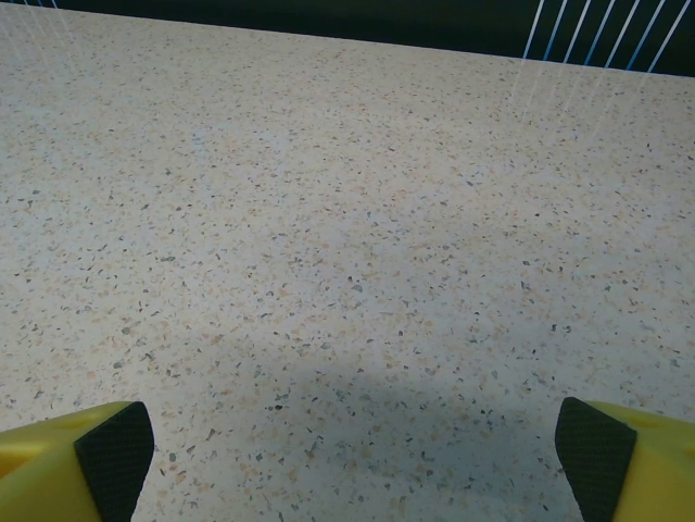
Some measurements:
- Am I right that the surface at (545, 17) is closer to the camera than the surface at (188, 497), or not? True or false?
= false
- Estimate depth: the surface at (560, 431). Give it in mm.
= 92
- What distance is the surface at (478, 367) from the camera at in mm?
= 186
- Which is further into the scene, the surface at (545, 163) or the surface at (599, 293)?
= surface at (545, 163)
